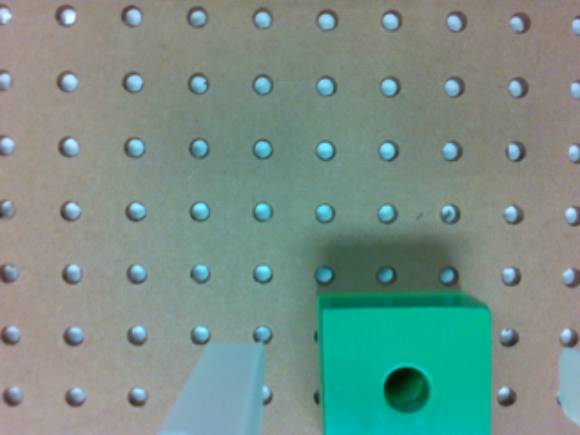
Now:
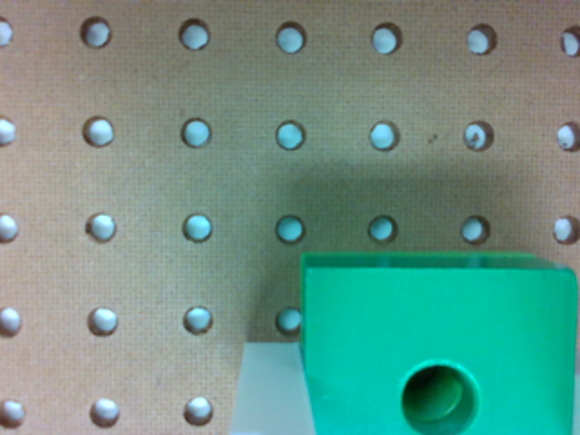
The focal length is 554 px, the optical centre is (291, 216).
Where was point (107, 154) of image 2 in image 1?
[205, 226]
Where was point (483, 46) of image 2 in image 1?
[453, 154]
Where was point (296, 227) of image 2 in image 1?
[328, 273]
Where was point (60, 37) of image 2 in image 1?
[177, 151]
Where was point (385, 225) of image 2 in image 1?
[388, 272]
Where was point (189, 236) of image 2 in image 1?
[257, 279]
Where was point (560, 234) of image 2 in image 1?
[507, 279]
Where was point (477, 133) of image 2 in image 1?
[449, 210]
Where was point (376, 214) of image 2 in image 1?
[381, 265]
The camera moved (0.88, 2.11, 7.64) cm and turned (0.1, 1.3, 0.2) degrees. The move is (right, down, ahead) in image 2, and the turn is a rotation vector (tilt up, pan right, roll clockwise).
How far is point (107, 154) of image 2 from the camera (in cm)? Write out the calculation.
Match in image 1: (205, 226)
Lens distortion: small
With the camera's turn undone = (205, 226) rotated by (-0.1, -1.3, -0.2) degrees = (192, 227)
Disparity in x = 192 − 107 = 85 px
Pixels from centre = 192 − 291 = -99 px
Depth = (focal length × move right − pixels from centre × move ahead) ÷ disparity = (554 × 0.88 − (-99) × 7.64) ÷ 85 = (487.52 − (-756.36)) ÷ 85 = 1243.88 ÷ 85 = 14.6 cm
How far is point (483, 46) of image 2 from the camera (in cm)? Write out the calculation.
Match in image 1: (453, 154)
Lens distortion: small
With the camera's turn undone = (453, 154) rotated by (-0.1, -1.3, -0.2) degrees = (439, 155)
Disparity in y = 155 − 46 = 109 px
Pixels from centre = 155 − 216 = -61 px
Depth = (focal length × move down − pixels from centre × move ahead) ÷ disparity = (554 × 2.11 − (-61) × 7.64) ÷ 109 = (1168.94 − (-466.04)) ÷ 109 = 1634.98 ÷ 109 = 15.0 cm
